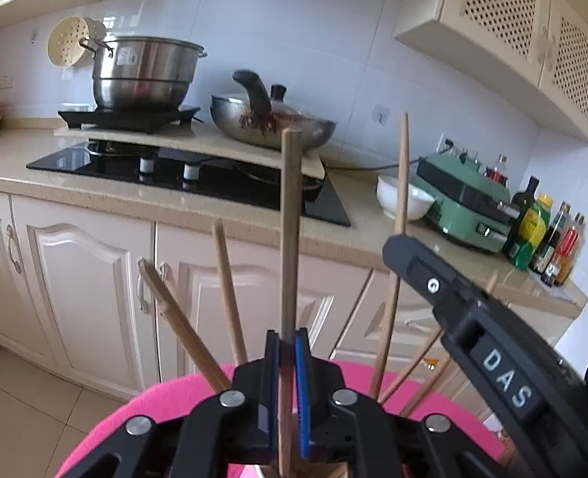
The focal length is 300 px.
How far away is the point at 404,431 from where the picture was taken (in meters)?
0.069

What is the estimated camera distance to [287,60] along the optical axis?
0.865 metres

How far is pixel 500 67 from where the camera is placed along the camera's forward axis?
61.2 centimetres

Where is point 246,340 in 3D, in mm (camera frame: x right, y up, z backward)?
(-102, -218, -620)

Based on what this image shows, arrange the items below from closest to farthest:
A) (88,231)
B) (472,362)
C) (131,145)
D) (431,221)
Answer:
1. (472,362)
2. (88,231)
3. (131,145)
4. (431,221)

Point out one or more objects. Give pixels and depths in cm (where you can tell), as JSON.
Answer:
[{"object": "thick chopstick", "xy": [290, 229]}, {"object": "round pink table", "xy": [156, 403], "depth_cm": 25.4}]

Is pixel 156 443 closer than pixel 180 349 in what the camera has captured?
Yes

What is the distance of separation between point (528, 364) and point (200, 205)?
0.512 metres

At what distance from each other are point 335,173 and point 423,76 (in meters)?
0.490

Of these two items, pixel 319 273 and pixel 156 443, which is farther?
pixel 319 273

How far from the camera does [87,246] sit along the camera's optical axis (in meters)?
0.514

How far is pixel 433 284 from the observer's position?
118 mm

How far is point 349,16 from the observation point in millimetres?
792

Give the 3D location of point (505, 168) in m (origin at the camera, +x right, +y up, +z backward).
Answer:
(0.759, 0.267, -0.868)

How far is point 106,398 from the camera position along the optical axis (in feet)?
2.561

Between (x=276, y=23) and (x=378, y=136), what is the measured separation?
522 millimetres

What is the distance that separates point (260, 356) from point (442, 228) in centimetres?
54.3

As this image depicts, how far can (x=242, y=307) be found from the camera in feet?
1.907
